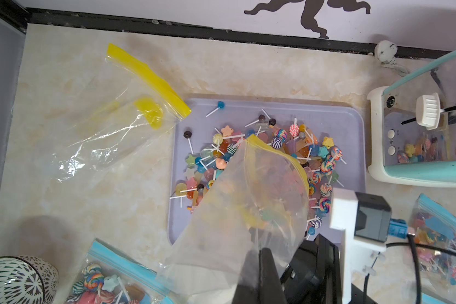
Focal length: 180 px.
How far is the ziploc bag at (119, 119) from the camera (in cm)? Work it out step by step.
Physical span ~ 21.5 cm
Edge pixels: (83, 171), (153, 72)
Apparent span = sqrt((153 - 83)**2 + (171 - 72)**2) = 121 px
Distance from the camera = focal length * physical span / apparent span = 180 * 21.5 / 121 = 32.0 cm
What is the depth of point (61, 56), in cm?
35.7
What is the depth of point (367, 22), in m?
0.379
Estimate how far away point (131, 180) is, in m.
0.341
